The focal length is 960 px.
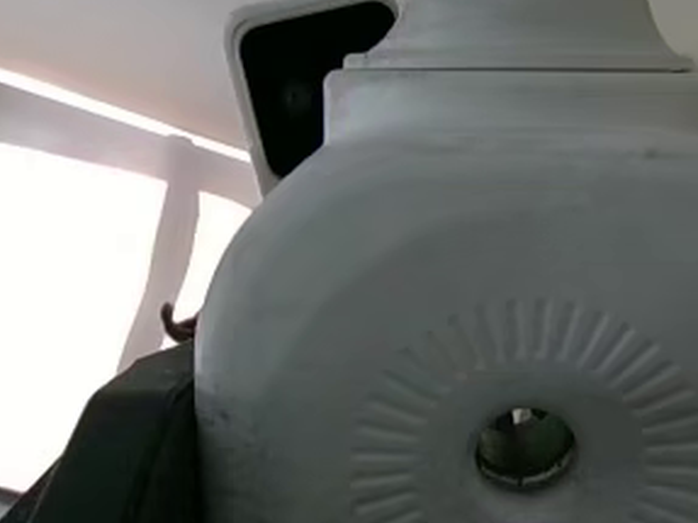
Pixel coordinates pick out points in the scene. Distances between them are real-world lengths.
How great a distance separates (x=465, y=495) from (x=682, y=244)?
0.03 metres

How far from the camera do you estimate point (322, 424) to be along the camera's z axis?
0.08m

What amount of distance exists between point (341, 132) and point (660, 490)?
4.2cm

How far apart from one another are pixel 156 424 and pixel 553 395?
0.107 feet

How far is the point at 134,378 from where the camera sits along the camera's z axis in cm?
8.7

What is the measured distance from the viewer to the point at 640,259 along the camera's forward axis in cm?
7.5

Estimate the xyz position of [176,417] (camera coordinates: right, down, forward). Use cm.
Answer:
(-1.4, 1.3, 8.2)

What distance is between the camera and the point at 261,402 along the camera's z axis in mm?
80

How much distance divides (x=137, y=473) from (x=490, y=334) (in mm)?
29

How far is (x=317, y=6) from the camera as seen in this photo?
0.766 ft

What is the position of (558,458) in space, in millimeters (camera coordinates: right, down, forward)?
(19, 18, 84)

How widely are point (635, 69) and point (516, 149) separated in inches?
0.56

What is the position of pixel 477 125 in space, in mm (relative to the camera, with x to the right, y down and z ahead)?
(11, -12, 82)

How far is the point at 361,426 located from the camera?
80 mm

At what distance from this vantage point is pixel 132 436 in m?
0.08

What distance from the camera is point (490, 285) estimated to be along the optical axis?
77 millimetres

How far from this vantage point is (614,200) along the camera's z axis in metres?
0.07
